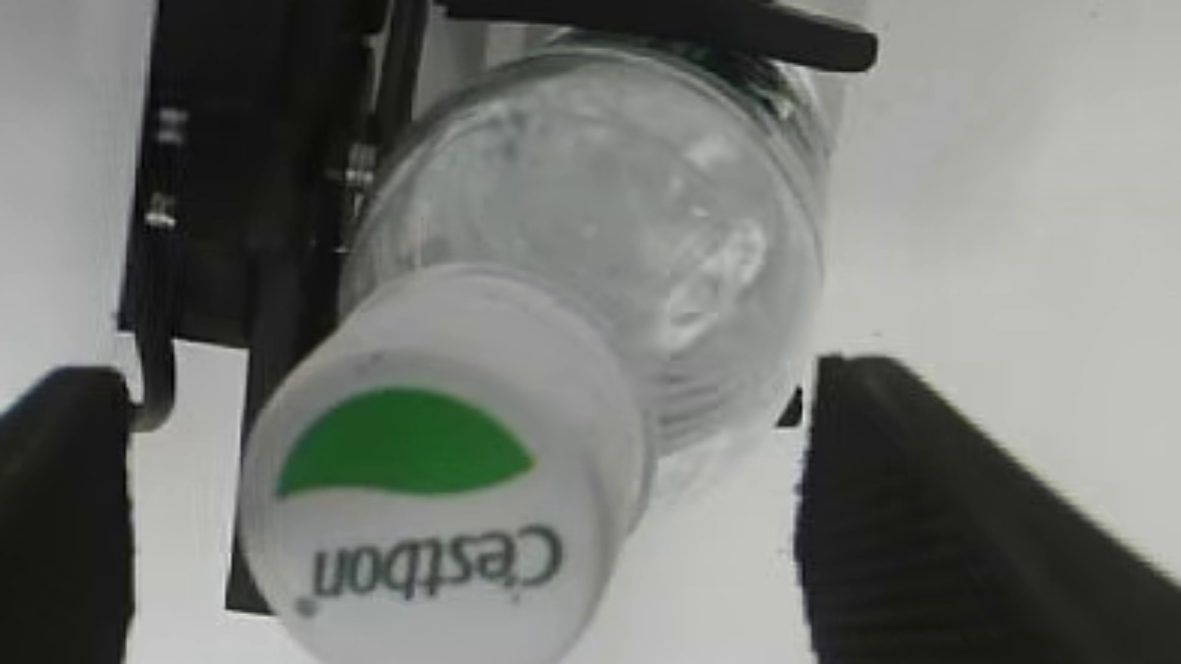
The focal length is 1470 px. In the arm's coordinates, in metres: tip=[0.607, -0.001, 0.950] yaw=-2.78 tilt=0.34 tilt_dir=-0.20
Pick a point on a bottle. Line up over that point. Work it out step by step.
Bottle: at (587, 262)
Spot straight below the gripper: (471, 469)
Gap right in the picture ≈ 0.002 m
Gap up in the picture ≈ 0.005 m
Picture right, in the arm's axes = (cos(yaw), sin(yaw)) = (cos(-2.78), sin(-2.78)) = (-0.935, -0.354)
Picture up, in the arm's axes = (-sin(yaw), cos(yaw)) = (0.354, -0.935)
Move = gap right × picture right + gap up × picture up = 0.002 × (-0.935, -0.354) + 0.005 × (0.354, -0.935) = (0.000, -0.005) m
Goal = tip + move = (0.607, -0.001) + (0.000, -0.005) = (0.607, -0.006) m
Length of the move = √(0.000² + (-0.005)²) = 0.005 m
Already lined up (within 0.02 m)? 0.005 < 0.02, so yes
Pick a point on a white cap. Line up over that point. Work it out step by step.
White cap: at (449, 470)
Spot straight below the gripper: (471, 469)
Gap right in the picture ≈ 0.002 m
Gap up in the picture ≈ 0.007 m
Picture right, in the arm's axes = (cos(yaw), sin(yaw)) = (cos(-2.78), sin(-2.78)) = (-0.935, -0.354)
Picture up, in the arm's axes = (-sin(yaw), cos(yaw)) = (0.354, -0.935)
Move = gap right × picture right + gap up × picture up = 0.002 × (-0.935, -0.354) + 0.007 × (0.354, -0.935) = (0.001, -0.007) m
Goal = tip + move = (0.607, -0.001) + (0.001, -0.007) = (0.608, -0.008) m
Length of the move = √(0.001² + (-0.007)²) = 0.007 m
Already lined up (within 0.02 m)? 0.007 < 0.02, so yes
